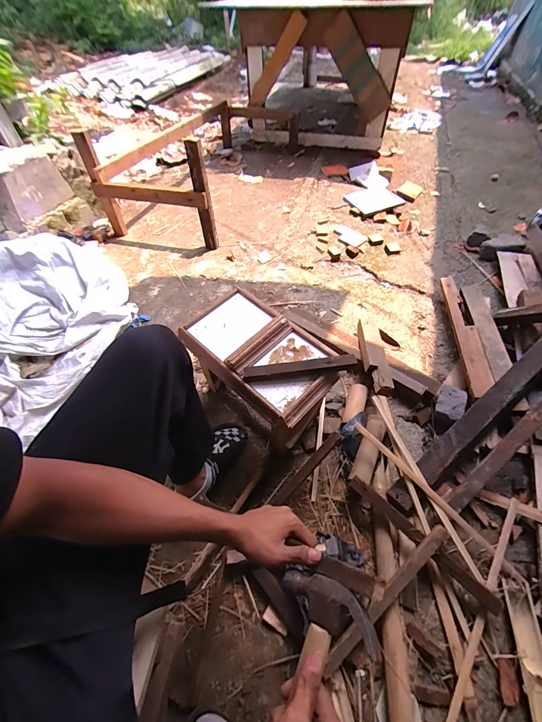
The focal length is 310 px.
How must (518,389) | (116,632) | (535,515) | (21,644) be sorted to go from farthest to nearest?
(518,389) → (535,515) → (116,632) → (21,644)

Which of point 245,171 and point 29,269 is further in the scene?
point 245,171

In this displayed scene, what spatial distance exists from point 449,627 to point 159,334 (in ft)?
2.643

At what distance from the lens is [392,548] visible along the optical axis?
0.683 metres

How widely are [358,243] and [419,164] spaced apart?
115.4 cm

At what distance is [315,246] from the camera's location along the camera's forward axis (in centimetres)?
151.9

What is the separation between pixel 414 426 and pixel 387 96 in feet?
7.346

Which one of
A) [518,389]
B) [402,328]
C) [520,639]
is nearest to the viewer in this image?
[520,639]

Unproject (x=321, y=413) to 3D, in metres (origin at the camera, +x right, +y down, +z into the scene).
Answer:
(0.149, 0.155, 0.909)

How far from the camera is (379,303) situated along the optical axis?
4.085 feet

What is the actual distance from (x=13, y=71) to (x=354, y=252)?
1.701 metres

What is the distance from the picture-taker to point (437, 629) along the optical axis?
625mm

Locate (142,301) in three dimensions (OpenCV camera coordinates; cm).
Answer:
(-54.4, -25.2, 130.4)

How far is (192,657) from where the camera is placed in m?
0.615

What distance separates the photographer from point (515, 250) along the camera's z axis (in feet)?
4.374

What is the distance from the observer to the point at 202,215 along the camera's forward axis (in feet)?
4.611

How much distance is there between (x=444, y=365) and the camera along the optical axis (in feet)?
3.457

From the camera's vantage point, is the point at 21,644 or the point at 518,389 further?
the point at 518,389

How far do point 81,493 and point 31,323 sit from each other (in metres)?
1.096

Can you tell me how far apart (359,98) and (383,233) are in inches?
48.50

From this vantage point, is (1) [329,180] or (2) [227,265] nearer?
(2) [227,265]

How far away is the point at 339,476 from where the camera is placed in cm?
83.4

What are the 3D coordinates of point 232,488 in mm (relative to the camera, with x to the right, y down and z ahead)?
(-101, 336, 809)
